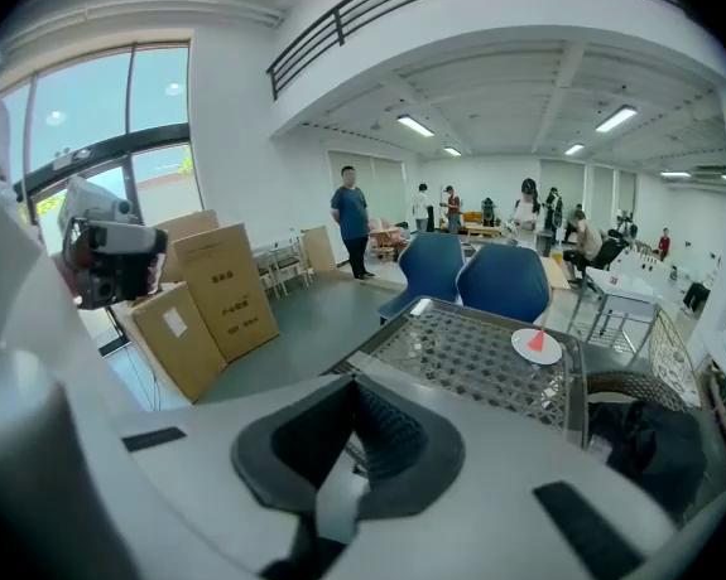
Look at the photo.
The depth at the spot at pixel (296,349) is 5 feet.
The spot at pixel (220,178) and the spot at pixel (278,174) differ in depth, and the closer of them is the spot at pixel (220,178).
The range from the camera to the spot at pixel (221,214) is 7 feet.
